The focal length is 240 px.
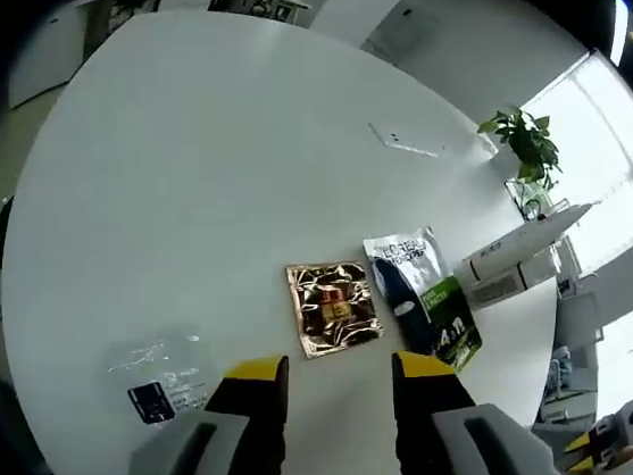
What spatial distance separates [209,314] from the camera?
12.9 cm

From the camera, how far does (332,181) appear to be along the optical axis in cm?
23.2

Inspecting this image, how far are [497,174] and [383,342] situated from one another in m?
0.957

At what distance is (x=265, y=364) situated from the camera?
0.308ft

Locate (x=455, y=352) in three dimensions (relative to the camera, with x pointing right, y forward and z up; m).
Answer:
(0.132, 0.184, -0.111)

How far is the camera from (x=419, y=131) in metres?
0.444

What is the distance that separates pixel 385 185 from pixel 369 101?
0.752ft

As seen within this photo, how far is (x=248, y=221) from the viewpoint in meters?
0.171

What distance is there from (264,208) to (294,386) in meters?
0.129

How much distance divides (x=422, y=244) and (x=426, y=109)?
586 mm

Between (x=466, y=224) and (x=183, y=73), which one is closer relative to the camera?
(x=183, y=73)

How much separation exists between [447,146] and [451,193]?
228mm

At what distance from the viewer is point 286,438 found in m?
0.108

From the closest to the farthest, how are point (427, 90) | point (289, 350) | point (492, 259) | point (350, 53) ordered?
point (289, 350)
point (492, 259)
point (350, 53)
point (427, 90)

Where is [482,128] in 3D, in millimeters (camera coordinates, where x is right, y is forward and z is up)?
(769, 853, 530)

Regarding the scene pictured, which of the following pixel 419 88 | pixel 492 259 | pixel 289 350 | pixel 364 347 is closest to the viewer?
pixel 289 350

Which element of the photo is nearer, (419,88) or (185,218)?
(185,218)

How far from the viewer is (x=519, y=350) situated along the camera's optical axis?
0.875ft

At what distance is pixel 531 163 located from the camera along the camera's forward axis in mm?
653

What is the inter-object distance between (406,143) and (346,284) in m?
0.305

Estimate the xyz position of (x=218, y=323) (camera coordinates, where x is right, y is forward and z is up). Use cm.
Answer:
(-5.9, 12.9, -5.0)

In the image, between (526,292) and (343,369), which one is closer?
(343,369)

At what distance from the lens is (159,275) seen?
125 millimetres
